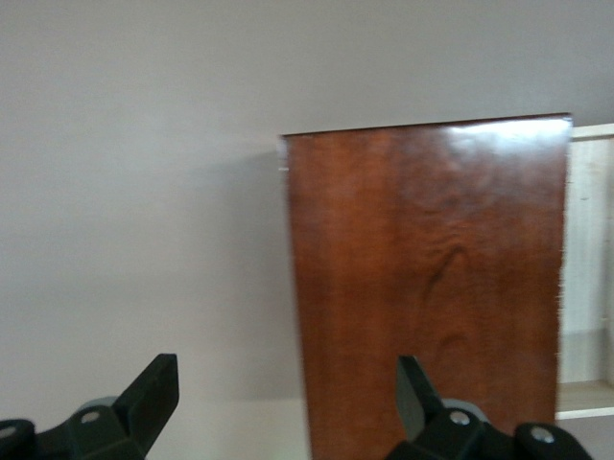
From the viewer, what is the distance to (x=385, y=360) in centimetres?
37.0

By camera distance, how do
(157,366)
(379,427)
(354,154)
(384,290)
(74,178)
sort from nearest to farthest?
(157,366) → (354,154) → (384,290) → (379,427) → (74,178)

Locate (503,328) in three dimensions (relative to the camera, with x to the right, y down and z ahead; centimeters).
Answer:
(18.9, 9.2, 36.1)

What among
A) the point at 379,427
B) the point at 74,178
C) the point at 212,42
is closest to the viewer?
the point at 379,427

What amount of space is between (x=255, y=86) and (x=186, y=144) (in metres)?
0.131

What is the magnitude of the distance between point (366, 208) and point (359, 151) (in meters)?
0.052

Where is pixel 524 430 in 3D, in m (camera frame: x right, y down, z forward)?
(0.058, 0.053, 0.099)

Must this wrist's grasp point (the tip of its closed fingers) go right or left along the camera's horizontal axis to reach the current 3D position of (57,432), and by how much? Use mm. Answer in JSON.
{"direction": "left", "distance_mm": 64}

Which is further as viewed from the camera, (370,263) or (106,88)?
(106,88)

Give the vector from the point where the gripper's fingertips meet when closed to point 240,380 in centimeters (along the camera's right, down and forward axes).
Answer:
(-10.5, 18.0, 44.7)

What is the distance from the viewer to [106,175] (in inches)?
21.94

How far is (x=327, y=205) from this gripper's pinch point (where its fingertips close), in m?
0.202

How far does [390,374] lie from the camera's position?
372mm

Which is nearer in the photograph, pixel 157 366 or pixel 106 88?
pixel 157 366

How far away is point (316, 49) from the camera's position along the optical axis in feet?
1.696

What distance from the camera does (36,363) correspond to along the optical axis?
2.022 ft

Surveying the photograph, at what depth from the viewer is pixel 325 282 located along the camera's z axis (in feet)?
1.172

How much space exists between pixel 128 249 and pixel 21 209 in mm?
174

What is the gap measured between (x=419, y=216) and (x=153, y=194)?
1.327ft

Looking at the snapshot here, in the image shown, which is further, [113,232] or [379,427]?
[113,232]

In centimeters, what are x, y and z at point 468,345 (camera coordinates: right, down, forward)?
(15.6, 11.0, 36.4)

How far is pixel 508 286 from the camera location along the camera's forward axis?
13.88 inches

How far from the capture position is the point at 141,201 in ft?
1.846

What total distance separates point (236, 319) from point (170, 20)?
0.449m

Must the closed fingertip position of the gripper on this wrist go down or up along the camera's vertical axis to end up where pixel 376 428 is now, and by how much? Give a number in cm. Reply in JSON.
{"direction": "down", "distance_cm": 14.0}

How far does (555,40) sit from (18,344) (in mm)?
942

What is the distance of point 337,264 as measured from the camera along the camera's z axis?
0.353 metres
